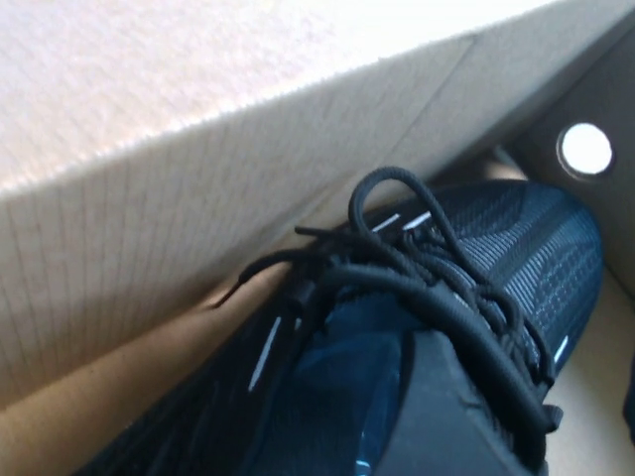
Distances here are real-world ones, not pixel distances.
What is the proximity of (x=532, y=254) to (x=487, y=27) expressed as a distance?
0.307ft

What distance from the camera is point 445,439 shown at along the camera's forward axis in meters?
0.069

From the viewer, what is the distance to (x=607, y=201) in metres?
0.294

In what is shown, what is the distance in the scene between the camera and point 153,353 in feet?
0.682

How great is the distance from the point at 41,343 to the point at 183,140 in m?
0.076

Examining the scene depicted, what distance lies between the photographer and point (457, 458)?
6.4cm

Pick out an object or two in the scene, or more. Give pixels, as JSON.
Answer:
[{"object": "laces", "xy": [437, 274]}]

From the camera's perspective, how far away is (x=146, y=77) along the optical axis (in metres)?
0.125

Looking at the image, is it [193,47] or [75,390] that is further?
[75,390]

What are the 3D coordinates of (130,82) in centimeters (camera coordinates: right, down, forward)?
(-3.7, -3.4, 12.3)

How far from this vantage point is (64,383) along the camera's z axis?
0.635ft

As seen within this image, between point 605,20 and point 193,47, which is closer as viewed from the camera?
point 193,47

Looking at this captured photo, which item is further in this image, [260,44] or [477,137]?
[477,137]

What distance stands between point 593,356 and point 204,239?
20.6 centimetres

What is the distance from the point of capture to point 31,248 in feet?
0.381

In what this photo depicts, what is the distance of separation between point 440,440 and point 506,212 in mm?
185

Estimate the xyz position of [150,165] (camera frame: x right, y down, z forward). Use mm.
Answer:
(-32, -17, 117)

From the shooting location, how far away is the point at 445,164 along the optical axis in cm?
27.7
